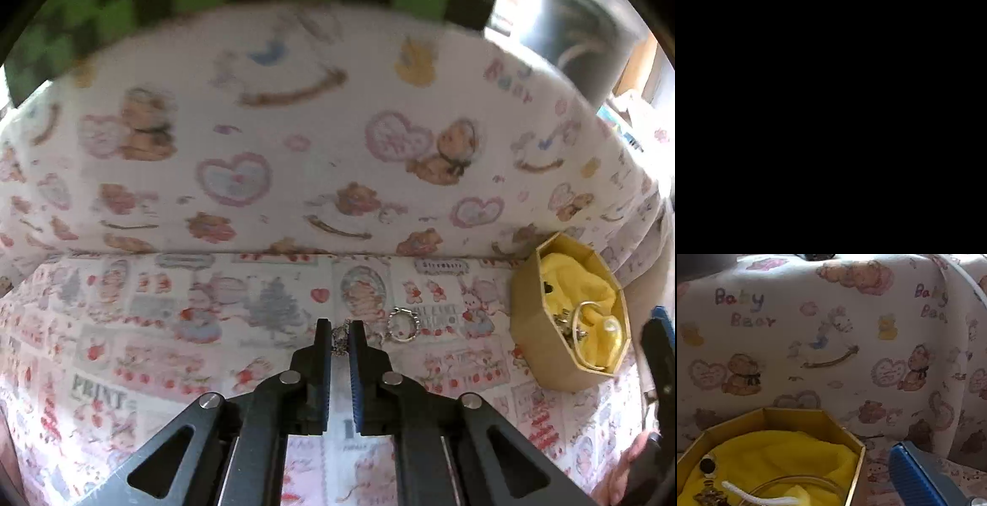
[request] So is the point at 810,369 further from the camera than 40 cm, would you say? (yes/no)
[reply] no
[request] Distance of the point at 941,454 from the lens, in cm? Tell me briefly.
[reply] The estimated depth of the point at 941,454 from the camera is 23.4 cm.
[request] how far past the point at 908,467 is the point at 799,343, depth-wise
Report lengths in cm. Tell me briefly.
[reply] The point at 799,343 sits deeper in the scene than the point at 908,467, by 8.5 cm.
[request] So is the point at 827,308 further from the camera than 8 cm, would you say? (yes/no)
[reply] yes
